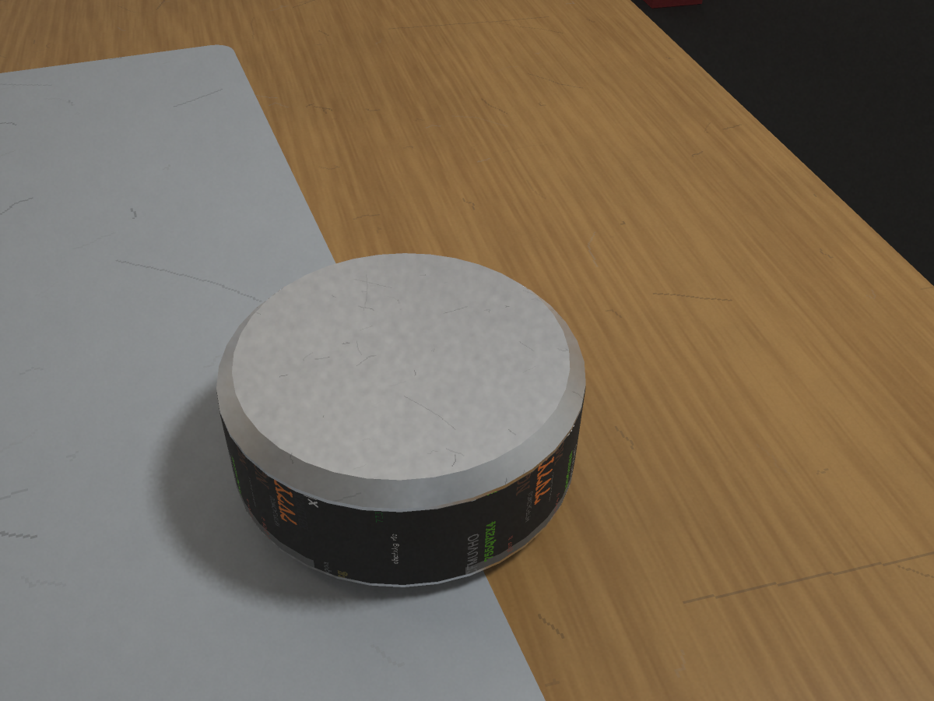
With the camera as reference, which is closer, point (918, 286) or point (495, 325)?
point (495, 325)

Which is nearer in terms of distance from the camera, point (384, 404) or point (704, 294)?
point (384, 404)

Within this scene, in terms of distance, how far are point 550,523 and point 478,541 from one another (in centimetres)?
2.9

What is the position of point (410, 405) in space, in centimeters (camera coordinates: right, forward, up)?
(-1.2, 19.7, -1.2)

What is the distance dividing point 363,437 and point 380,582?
0.034 meters

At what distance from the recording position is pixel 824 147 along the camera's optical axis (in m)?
2.095

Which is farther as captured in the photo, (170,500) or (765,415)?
(765,415)

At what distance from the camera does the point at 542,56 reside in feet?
1.361

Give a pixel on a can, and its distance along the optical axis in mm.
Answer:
(402,417), 194 mm

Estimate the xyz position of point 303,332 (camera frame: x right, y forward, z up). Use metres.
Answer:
(-0.038, 0.214, 0.004)

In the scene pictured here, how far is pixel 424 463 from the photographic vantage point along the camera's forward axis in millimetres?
185

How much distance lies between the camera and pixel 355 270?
23.3 cm

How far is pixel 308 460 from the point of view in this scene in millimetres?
185

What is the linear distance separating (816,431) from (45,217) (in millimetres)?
254

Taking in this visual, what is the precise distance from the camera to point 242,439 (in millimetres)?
193

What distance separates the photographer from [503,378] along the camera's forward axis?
20.4 cm

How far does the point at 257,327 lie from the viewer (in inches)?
8.48

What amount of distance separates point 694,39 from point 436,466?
259.4 cm
